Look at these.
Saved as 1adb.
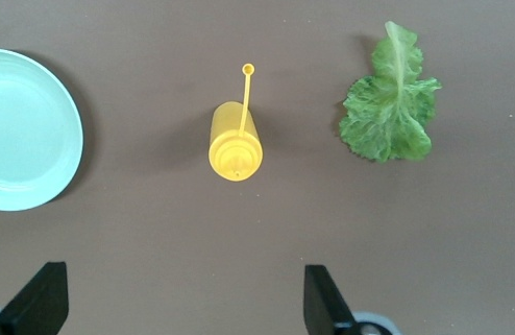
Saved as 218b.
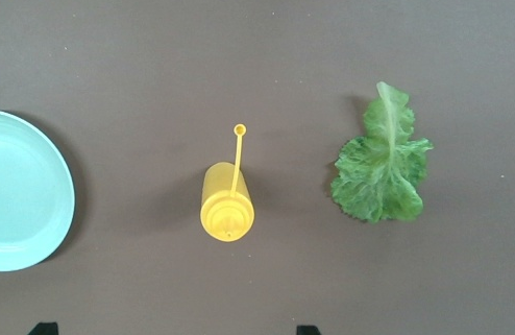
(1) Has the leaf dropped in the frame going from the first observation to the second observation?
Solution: Yes
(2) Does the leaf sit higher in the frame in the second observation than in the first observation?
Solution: No
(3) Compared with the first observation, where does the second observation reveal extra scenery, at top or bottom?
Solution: Top
